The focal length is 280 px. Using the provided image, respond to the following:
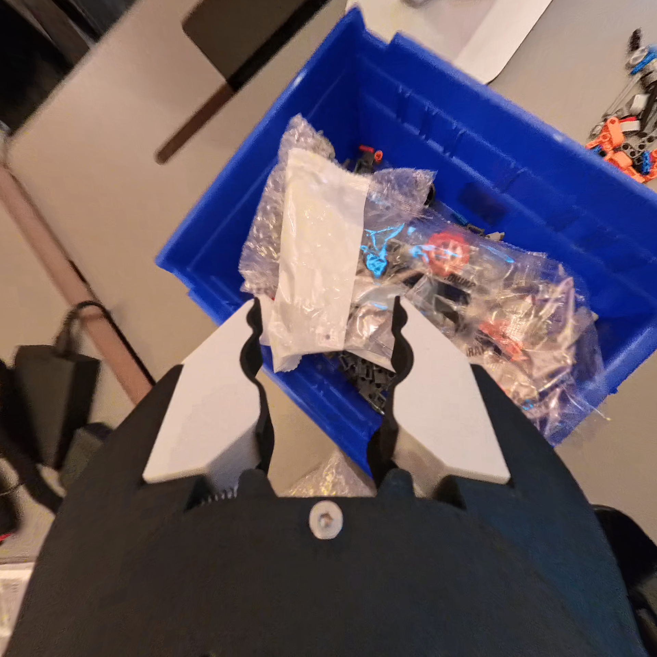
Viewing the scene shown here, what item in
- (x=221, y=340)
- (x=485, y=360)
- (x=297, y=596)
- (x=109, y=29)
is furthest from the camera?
(x=109, y=29)

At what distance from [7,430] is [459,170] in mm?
449

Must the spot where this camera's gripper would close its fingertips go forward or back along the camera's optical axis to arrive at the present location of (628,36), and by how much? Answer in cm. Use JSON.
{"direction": "forward", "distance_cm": 8.5}

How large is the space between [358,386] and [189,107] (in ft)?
1.166

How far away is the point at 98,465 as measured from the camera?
6.2 cm

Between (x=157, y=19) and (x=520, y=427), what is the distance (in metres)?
0.516

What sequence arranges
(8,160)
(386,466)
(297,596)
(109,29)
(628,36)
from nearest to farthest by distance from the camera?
(297,596), (386,466), (628,36), (8,160), (109,29)

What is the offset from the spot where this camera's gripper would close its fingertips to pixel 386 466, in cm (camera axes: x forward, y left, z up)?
(1.1, -3.4, -9.7)

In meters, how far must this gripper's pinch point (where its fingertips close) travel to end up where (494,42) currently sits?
0.305

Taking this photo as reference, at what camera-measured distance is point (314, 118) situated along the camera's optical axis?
0.678 ft

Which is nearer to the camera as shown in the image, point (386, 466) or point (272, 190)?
point (386, 466)

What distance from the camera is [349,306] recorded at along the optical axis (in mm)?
162

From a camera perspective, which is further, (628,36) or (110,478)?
(628,36)

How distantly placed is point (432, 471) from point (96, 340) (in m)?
0.340

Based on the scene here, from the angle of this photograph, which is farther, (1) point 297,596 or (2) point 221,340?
(2) point 221,340

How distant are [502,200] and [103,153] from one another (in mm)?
425

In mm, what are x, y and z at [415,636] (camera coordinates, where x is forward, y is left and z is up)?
(38, -12, -42)

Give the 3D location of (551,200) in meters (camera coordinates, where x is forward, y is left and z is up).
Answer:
(0.180, -0.146, 0.084)

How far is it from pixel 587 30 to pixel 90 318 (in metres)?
0.544

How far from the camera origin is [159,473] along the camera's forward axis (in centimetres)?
6.0

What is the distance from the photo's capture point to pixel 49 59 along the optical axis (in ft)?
4.004

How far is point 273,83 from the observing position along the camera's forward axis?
11.45 inches

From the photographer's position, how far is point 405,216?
178 millimetres

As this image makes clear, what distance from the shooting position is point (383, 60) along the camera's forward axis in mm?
186

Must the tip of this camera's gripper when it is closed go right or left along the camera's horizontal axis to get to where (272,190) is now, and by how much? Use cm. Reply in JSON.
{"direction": "left", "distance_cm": 3.7}

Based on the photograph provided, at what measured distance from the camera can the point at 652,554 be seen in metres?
0.220

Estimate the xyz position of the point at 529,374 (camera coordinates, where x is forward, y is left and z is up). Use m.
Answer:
(0.180, -0.132, -0.030)
